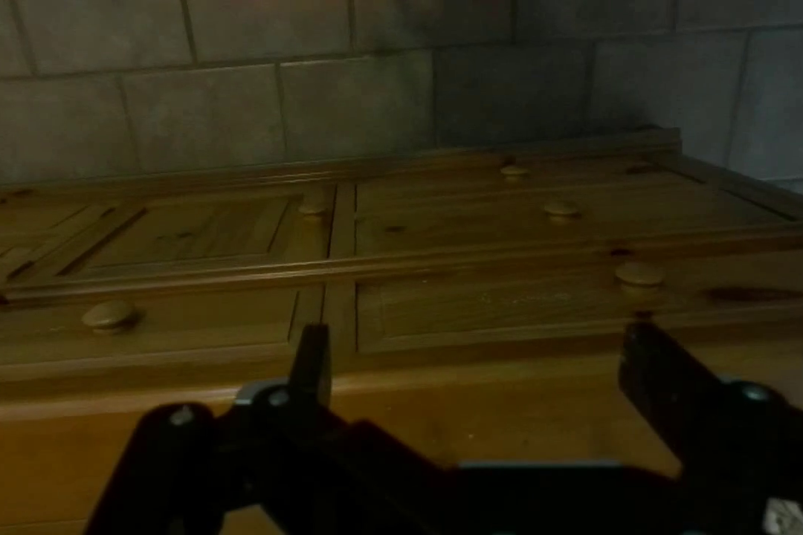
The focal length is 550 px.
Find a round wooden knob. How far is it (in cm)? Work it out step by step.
Position in the image: (639, 273)
Edges: (616, 274), (664, 274)
Size in pixels = 664 - 616 = 48 px
True size: about 4.3 cm
Depth = focal length * true size / size in pixels = 550 * 4.3 / 48 = 49.3 cm
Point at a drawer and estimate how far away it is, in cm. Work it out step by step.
Position in the image: (563, 216)
Edges: (355, 231), (748, 202)
Size in pixels = sqrt((748 - 355)^2 + (231 - 202)^2) = 394 px
True size: about 51.7 cm
Depth = focal length * true size / size in pixels = 550 * 51.7 / 394 = 72.2 cm
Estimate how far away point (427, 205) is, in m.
0.81
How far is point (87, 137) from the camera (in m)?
1.08
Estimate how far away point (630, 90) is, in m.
1.10
